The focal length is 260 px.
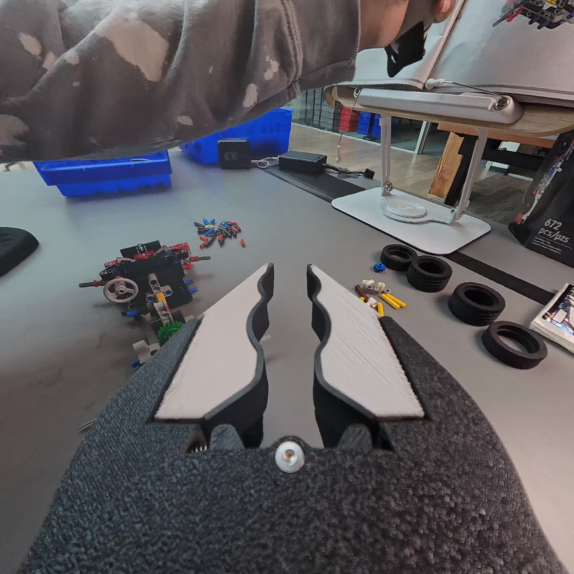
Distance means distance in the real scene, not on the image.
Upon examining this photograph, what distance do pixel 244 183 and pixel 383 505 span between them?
23.18 inches

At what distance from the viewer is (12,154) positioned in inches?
9.48

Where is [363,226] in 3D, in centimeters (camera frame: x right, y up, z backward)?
(12.2, 9.5, -40.6)

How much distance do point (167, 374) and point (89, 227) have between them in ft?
1.420

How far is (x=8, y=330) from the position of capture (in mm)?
241

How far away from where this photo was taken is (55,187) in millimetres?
527

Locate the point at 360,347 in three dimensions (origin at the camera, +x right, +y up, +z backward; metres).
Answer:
(0.024, -0.020, -0.082)

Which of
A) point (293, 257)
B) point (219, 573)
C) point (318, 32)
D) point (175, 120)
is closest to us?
point (219, 573)

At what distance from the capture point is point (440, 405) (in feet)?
0.210

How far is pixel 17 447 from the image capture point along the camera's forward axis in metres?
0.165

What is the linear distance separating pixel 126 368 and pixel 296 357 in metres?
0.139

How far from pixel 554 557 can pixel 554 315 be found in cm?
28.3

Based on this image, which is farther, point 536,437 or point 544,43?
point 544,43

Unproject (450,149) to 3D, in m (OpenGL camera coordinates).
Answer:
(1.375, 1.149, -2.132)

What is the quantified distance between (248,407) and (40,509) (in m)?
0.170

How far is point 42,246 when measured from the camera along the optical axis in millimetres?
355

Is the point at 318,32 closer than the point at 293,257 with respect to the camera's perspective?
Yes

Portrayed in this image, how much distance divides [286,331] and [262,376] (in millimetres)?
167

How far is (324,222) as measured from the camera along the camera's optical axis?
41.7 cm

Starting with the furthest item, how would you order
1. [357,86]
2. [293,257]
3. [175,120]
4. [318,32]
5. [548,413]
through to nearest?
[357,86], [293,257], [175,120], [318,32], [548,413]

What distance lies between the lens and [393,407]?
0.209 feet

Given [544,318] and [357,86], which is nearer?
[544,318]

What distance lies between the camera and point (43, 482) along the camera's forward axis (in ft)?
0.496
